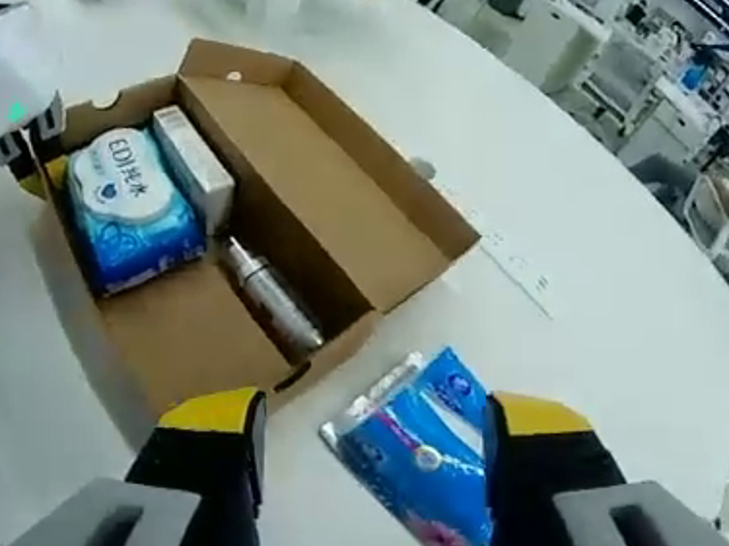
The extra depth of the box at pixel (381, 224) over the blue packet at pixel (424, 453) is 0.106 metres.
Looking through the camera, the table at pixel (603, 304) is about 0.498 metres away.
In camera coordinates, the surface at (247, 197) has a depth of 0.310 metres.
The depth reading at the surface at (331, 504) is 0.266 metres.
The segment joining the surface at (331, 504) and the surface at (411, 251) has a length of 0.218 metres.
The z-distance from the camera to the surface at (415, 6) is 0.930 metres.
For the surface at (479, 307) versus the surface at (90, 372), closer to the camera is the surface at (90, 372).
